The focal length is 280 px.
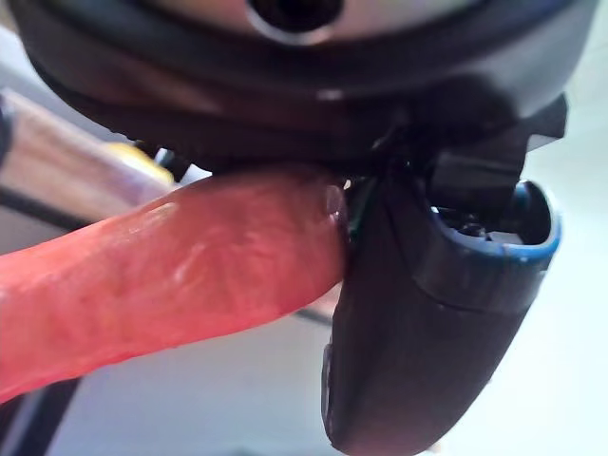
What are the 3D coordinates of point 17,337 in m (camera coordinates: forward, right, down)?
(0.076, -0.083, 0.027)

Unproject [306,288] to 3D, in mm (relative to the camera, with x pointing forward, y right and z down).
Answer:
(69, -2, 11)

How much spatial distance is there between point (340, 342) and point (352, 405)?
1.5 centimetres

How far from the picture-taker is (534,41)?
0.037m

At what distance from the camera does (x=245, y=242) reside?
0.220ft

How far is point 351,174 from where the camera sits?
6.7 cm

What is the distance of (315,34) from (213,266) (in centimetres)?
5.2

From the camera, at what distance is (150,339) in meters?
0.075

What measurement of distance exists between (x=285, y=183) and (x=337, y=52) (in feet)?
0.104

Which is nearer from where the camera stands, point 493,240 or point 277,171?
point 493,240

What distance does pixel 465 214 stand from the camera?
5.3 centimetres

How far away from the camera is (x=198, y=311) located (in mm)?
71

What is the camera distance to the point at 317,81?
4.2 centimetres

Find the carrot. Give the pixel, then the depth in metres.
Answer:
[162,275], 0.071 metres

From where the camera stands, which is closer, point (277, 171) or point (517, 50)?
point (517, 50)

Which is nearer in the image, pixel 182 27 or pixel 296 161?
pixel 182 27

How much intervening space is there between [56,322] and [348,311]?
79mm

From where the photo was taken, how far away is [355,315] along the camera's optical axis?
6.2 cm
